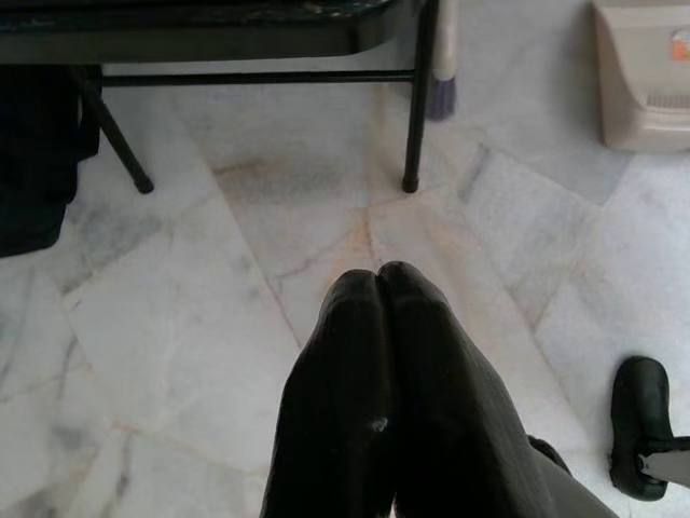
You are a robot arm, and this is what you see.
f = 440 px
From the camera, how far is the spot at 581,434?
24.7 inches
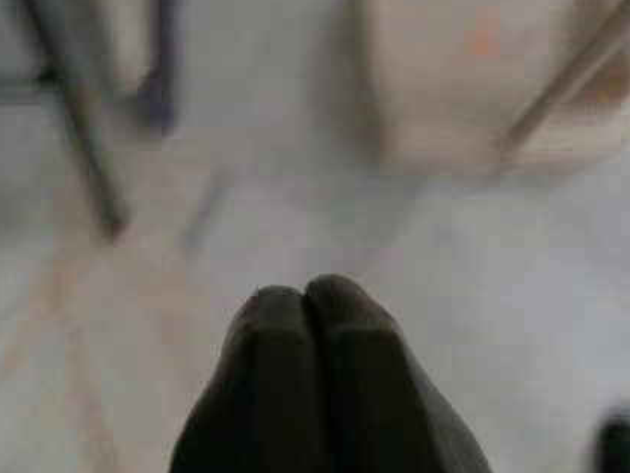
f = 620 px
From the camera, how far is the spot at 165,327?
25.0 inches
